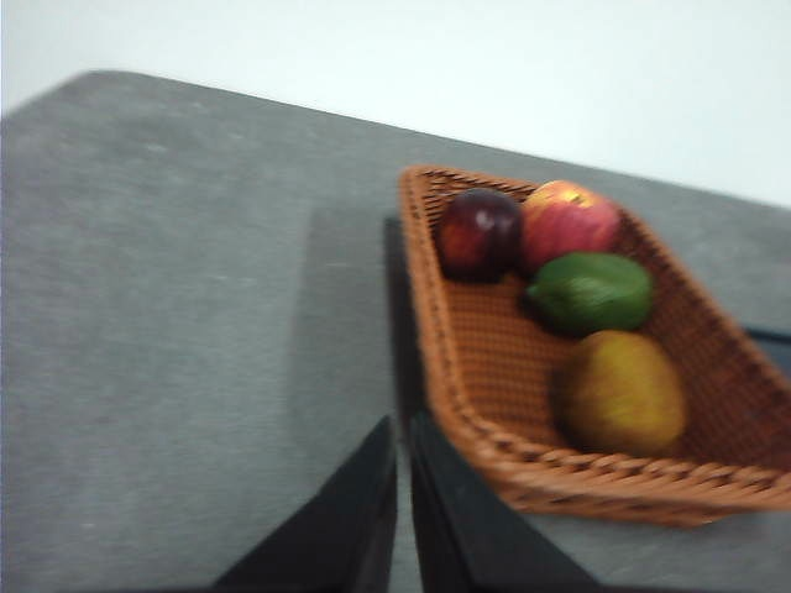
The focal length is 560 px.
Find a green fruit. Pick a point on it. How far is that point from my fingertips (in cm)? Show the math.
Where the fingertips would meet: at (409, 432), depth ≈ 12.3 cm
Green fruit: at (586, 293), depth ≈ 34.9 cm
Forward = object depth - fingertip depth = 34.9 - 12.3 = 22.6 cm
Right of the fingertips ≈ 11.2 cm
Down from the fingertips ≈ -3.2 cm
Distance = √(forward² + right² + down²) = √(22.6² + 11.2² + (-3.2)²) = 25.4 cm
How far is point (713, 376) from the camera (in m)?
0.32
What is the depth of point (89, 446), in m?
0.24
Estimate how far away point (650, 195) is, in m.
0.71
